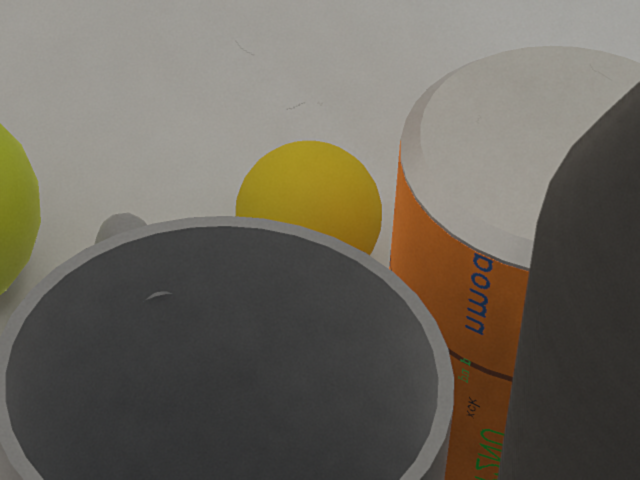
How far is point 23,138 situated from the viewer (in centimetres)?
60.6

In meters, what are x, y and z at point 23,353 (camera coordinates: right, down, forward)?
(-0.058, 0.022, 0.407)

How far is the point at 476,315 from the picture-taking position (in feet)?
1.444

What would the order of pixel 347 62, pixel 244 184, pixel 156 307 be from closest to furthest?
1. pixel 156 307
2. pixel 244 184
3. pixel 347 62

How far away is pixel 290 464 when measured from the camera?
47.3cm

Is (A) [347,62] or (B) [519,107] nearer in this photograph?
(B) [519,107]

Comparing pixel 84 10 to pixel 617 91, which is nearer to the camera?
pixel 617 91

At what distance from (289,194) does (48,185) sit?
0.087 meters

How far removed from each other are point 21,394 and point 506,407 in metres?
0.109

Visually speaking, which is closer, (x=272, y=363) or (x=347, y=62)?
(x=272, y=363)

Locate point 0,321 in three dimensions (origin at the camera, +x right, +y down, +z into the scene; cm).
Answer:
(-8.6, 2.2, 55.3)

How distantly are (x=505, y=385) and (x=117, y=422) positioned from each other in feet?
0.281

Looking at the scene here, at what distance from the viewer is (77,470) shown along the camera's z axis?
1.490 feet

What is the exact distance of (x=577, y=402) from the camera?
233mm

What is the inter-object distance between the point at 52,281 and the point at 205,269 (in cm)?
3.6

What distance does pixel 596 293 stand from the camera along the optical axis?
0.758 feet

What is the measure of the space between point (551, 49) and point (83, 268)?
0.406 feet

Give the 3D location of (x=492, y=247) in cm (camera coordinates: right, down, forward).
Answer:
(3.6, 0.2, 42.7)

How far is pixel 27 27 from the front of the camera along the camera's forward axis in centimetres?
64.3

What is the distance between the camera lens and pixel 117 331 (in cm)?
43.6

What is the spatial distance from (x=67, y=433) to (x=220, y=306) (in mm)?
43

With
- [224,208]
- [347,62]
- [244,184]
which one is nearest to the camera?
[244,184]

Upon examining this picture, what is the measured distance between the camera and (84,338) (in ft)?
1.408
